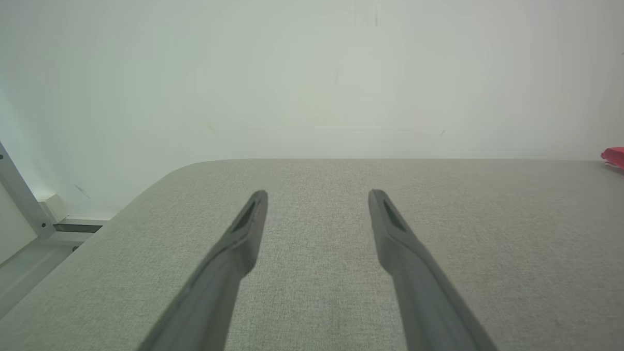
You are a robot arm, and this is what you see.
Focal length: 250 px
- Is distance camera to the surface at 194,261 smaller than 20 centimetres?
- no
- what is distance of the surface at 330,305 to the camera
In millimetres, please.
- Estimated at 209 millimetres.
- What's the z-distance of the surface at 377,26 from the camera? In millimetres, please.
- Approximately 557 millimetres.
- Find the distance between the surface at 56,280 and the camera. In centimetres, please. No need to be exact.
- About 26 centimetres from the camera.
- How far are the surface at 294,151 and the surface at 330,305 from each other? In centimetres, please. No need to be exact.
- Approximately 51 centimetres.
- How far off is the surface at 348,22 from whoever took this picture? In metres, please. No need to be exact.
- 0.56 metres or so.
